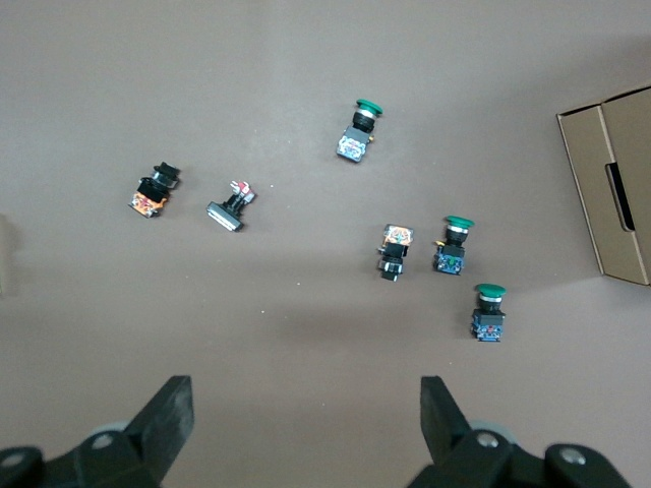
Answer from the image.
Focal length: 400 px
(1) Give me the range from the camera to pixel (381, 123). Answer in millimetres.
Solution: 540mm.
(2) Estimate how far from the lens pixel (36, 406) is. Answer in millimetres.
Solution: 598mm.
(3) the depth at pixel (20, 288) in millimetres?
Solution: 573mm.
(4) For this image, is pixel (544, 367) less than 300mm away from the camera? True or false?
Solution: False.
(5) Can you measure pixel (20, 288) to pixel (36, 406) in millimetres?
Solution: 186mm.
